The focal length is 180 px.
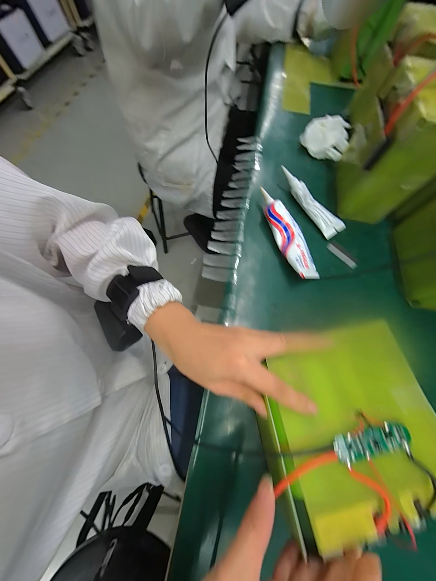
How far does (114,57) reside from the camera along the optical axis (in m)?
0.456

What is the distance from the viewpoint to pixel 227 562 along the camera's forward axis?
0.118 meters

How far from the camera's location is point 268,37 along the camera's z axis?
1.744 ft

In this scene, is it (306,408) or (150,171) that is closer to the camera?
(306,408)

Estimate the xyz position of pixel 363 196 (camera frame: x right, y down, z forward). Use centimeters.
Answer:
(23.6, -15.3, 30.0)

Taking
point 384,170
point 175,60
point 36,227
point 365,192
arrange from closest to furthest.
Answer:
point 36,227, point 384,170, point 365,192, point 175,60

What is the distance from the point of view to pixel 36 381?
137 mm

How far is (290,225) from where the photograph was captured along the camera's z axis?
0.297 meters

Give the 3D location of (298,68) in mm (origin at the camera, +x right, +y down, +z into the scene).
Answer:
(247, -680, 567)

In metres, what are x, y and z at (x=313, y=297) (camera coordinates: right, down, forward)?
(0.151, 0.012, 0.294)

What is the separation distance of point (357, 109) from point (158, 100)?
0.516m

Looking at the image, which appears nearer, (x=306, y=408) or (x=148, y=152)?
(x=306, y=408)

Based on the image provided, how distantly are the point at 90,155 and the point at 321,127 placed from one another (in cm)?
185.4

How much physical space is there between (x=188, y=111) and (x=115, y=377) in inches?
27.20

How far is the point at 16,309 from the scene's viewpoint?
0.146m

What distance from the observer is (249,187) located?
1.143 feet

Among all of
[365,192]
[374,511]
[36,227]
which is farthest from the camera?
[365,192]

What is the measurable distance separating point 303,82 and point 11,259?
2.928 ft

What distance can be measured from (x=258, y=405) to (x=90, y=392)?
16.5 cm

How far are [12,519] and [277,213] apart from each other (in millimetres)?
395

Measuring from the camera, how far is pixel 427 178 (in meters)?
0.250

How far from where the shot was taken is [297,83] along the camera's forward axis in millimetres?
601

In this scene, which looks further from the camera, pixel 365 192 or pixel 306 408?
pixel 365 192
